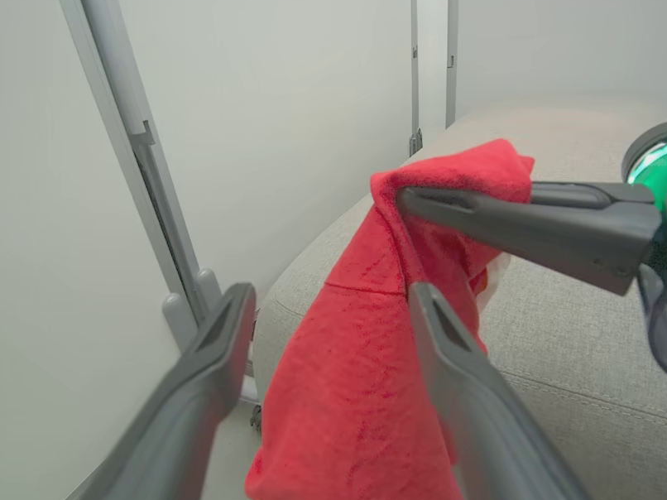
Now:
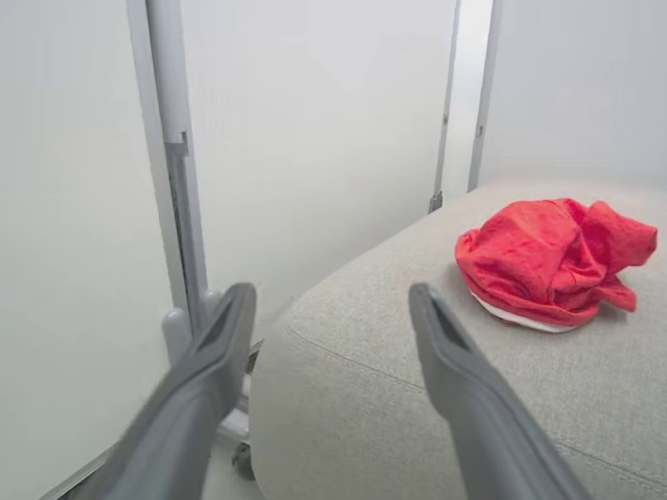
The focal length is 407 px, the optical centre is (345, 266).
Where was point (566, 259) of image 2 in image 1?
hidden
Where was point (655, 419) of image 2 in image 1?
[613, 347]
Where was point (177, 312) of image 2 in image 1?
[174, 297]
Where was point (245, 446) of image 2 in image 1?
[259, 408]
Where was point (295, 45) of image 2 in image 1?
[242, 5]
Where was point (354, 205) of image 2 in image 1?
[331, 160]
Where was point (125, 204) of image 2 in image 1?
[101, 202]
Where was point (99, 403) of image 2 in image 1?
[117, 391]
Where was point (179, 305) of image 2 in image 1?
[175, 289]
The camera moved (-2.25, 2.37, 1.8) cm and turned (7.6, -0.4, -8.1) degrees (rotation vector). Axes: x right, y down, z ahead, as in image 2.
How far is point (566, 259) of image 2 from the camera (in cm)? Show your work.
In image 1: hidden, so can't triangulate
Estimated depth ~ 37.7 cm
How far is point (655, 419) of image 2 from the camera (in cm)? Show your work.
In image 1: (613, 347)
Lens distortion: too large to triangulate
Estimated depth ~ 28.1 cm
